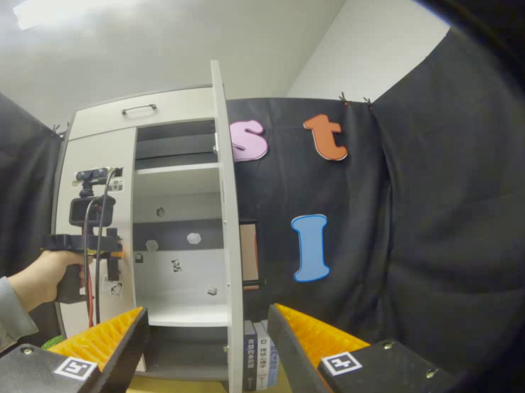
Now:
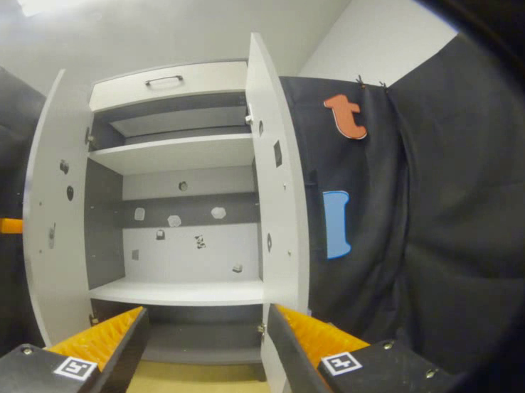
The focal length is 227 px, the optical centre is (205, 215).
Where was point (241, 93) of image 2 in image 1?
[211, 121]
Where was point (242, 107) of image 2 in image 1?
[212, 135]
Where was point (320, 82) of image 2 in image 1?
[301, 102]
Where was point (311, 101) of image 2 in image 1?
[291, 123]
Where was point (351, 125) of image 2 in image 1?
[331, 146]
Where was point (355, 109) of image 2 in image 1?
[335, 128]
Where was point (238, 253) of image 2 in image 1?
[213, 277]
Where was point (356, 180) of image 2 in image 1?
[335, 203]
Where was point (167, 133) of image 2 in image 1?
[146, 159]
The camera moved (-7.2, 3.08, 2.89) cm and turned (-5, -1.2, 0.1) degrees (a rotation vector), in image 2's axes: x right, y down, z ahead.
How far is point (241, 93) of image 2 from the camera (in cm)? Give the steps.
In image 1: (211, 121)
Lens distortion: too large to triangulate
Depth by eye ~ 56.3 cm
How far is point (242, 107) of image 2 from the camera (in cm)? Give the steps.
In image 1: (212, 135)
Lens distortion: too large to triangulate
Depth by eye ~ 65.0 cm
